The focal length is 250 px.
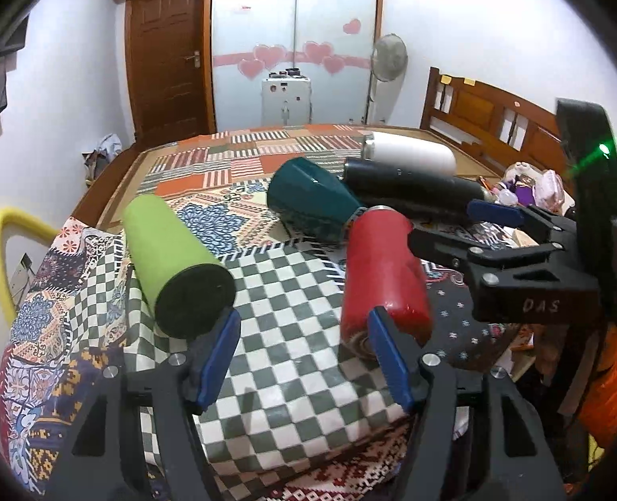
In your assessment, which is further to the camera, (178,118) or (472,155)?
(178,118)

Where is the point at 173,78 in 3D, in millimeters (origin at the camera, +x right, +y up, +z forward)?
(-1389, 1782, 1777)

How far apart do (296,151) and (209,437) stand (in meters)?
1.001

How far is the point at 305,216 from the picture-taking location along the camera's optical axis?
0.769ft

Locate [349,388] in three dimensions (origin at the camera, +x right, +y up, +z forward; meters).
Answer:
(0.028, -0.092, 0.144)

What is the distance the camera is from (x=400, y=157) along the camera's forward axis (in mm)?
298

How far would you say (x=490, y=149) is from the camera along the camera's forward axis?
3.537ft

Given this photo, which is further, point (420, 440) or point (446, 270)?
point (446, 270)

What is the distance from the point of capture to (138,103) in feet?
5.880

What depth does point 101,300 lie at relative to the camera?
0.210 metres

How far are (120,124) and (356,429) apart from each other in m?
2.910

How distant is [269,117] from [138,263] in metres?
1.803

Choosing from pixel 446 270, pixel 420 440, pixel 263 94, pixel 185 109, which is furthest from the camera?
pixel 185 109

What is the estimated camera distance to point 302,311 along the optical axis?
0.193 m

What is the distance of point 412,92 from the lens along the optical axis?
1.568 meters

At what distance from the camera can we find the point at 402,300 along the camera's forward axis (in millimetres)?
122

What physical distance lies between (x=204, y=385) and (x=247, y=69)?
2231mm

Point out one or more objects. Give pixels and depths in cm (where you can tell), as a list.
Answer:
- checked cloth (289, 350): 16.6 cm
- white appliance (287, 101): 156.5 cm
- fan (389, 59): 136.4 cm
- wooden headboard (496, 111)
